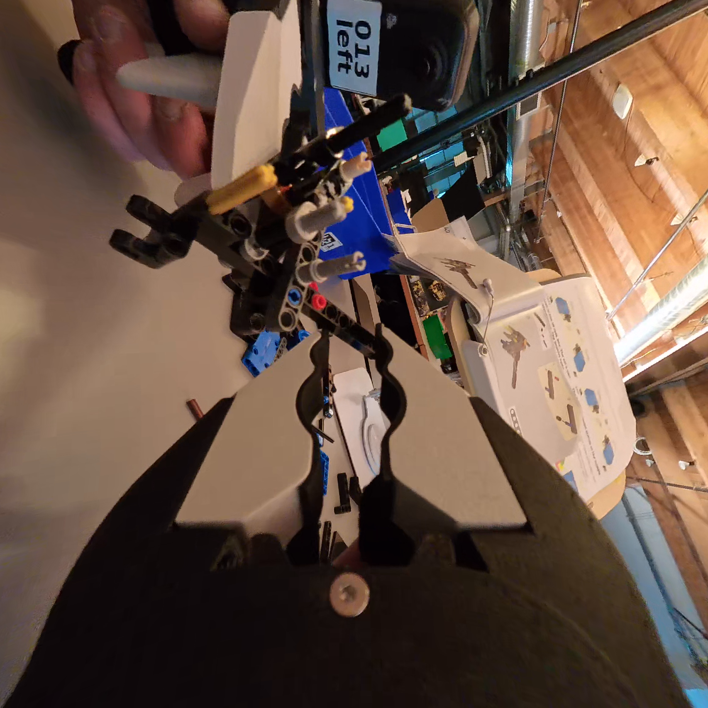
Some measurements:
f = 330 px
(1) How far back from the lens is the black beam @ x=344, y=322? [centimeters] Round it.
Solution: 14 centimeters
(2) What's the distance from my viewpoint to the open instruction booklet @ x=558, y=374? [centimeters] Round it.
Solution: 43 centimeters
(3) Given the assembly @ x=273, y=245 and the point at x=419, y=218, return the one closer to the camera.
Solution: the assembly @ x=273, y=245
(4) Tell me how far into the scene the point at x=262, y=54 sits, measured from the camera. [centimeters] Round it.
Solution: 10 centimeters
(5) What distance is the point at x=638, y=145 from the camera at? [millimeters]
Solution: 4011 millimeters
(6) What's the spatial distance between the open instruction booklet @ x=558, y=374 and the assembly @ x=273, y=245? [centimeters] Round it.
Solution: 44 centimeters
